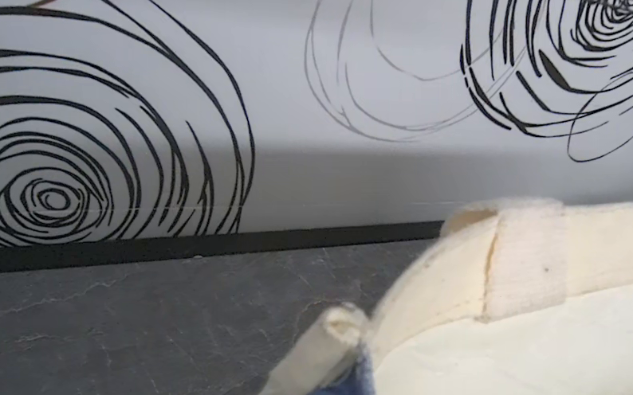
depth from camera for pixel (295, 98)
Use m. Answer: Somewhere near 0.450m.
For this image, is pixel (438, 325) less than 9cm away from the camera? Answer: Nope
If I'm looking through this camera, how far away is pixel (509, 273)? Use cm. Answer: It's 14.9cm away.
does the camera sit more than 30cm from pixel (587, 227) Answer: Nope
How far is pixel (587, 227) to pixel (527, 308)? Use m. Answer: They're about 0.032m apart.
